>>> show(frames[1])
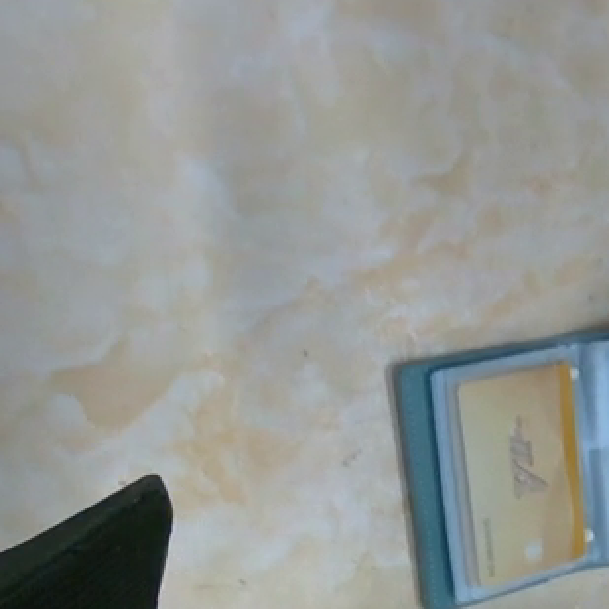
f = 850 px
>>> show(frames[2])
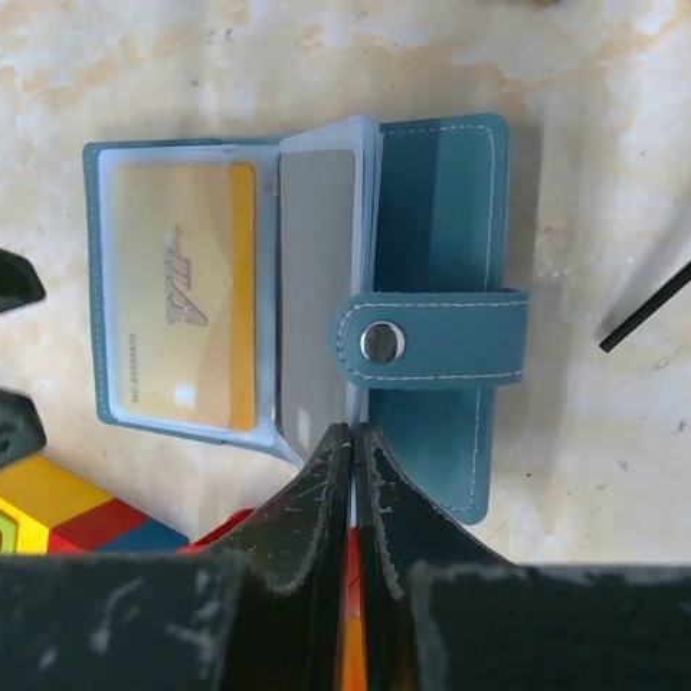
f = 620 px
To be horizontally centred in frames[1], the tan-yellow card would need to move left.
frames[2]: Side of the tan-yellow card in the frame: left.
